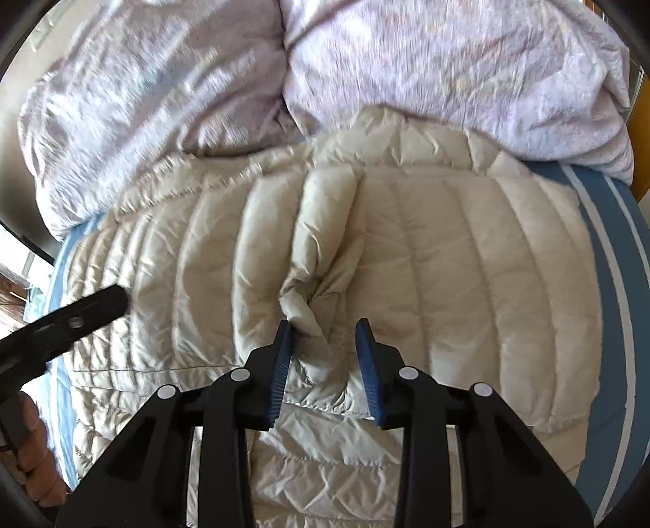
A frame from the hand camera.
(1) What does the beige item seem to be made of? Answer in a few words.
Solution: Padded, quilted fabric
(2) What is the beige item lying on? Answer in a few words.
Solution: A blue and white striped sheet
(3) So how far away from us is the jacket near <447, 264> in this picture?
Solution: 15cm.
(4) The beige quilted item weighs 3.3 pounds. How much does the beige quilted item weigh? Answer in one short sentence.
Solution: It weighs 3.3 pounds.
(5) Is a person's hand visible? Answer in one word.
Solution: Yes
